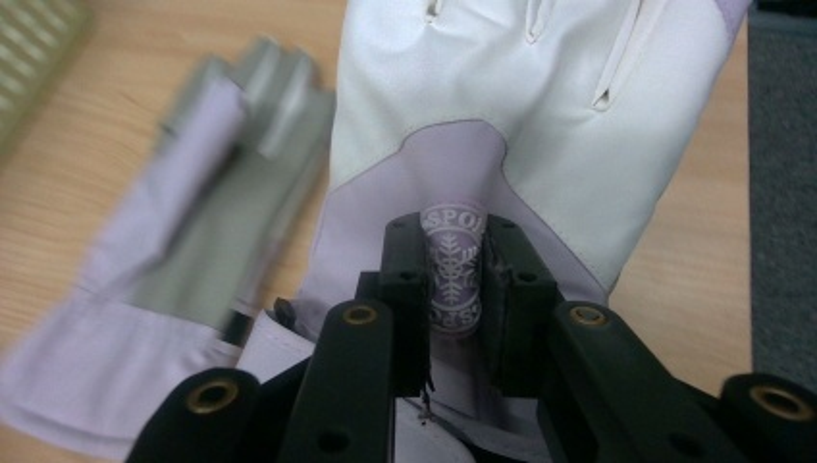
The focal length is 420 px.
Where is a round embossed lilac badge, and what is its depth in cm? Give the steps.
Pixel: (451, 218)
Opposite edges: (454, 203), (454, 334)
Apparent size = 334 - 203 = 131 px
True size: about 2.7 cm
Distance = focal length * true size / apparent size = 420 * 2.7 / 131 = 8.7 cm
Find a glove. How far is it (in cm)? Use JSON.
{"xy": [521, 105], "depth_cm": 9.9}
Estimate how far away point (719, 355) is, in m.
0.194
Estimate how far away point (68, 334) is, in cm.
20.8
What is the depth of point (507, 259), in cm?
7.7
